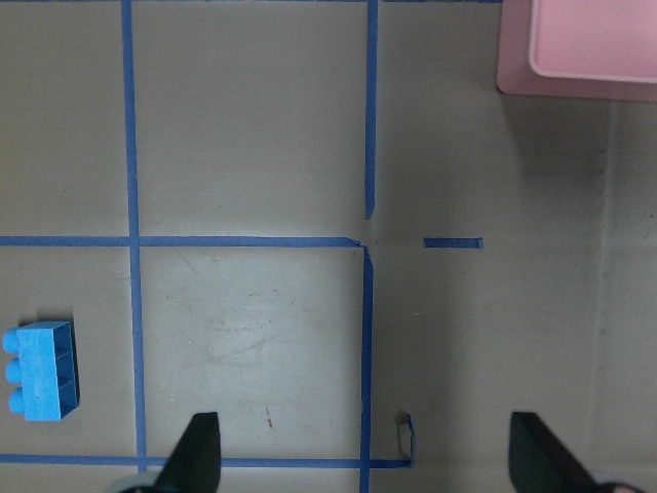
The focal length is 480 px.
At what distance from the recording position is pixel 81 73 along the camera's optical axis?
0.469 m

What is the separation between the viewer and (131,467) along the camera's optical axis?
0.513 meters

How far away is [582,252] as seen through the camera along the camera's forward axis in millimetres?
484

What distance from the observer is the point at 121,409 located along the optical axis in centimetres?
50.6

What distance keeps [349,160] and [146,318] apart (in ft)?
0.872

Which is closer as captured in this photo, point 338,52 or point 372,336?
point 338,52

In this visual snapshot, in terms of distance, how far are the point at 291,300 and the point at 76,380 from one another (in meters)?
0.244

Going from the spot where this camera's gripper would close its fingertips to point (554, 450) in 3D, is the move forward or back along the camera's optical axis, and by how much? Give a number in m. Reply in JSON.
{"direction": "back", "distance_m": 0.039}

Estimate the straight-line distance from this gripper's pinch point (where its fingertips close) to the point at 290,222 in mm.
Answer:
338

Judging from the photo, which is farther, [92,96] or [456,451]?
[456,451]

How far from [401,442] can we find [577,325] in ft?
0.723

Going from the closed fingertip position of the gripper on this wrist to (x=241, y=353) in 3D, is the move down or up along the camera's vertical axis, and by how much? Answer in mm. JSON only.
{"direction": "down", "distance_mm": 53}

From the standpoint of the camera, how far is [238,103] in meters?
0.471

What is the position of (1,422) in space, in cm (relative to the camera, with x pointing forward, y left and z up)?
(50.9, 35.5, -18.7)

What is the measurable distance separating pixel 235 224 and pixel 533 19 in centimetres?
31.8

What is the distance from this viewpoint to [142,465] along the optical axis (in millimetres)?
513

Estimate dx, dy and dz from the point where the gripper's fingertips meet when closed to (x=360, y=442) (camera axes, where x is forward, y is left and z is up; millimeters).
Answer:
(347, -19, -149)

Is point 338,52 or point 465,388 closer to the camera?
point 338,52

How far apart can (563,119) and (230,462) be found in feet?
1.617

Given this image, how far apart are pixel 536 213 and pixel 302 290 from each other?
0.818 feet

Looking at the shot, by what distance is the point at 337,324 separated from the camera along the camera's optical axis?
494 millimetres

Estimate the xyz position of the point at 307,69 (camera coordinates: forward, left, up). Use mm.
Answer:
(467, 23, 176)

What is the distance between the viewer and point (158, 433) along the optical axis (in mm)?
508

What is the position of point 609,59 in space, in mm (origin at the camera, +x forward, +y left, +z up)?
(459, -269, 184)

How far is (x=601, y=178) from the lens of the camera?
0.476 meters
